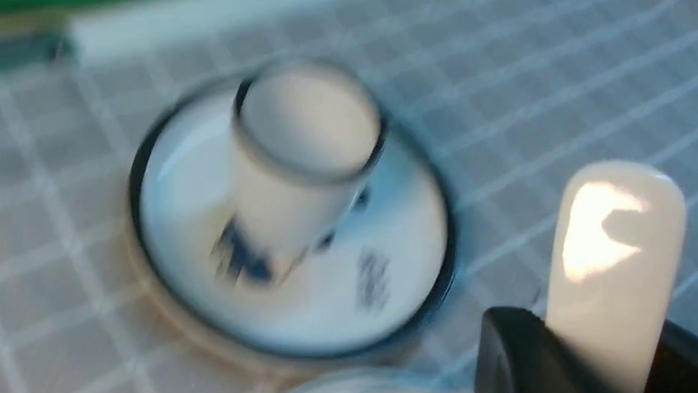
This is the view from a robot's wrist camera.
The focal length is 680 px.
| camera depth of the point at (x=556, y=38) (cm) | 60.2 |
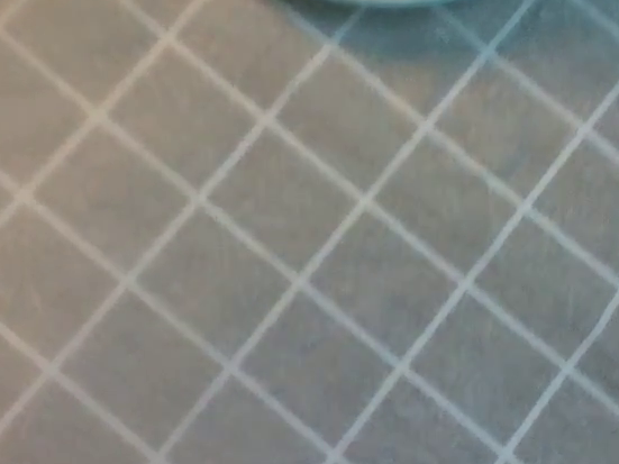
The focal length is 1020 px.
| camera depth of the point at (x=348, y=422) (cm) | 37.2 |
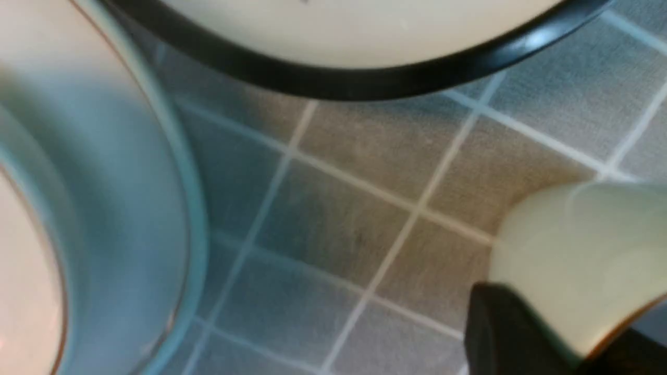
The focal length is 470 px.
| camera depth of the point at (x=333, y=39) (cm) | 12.5 |
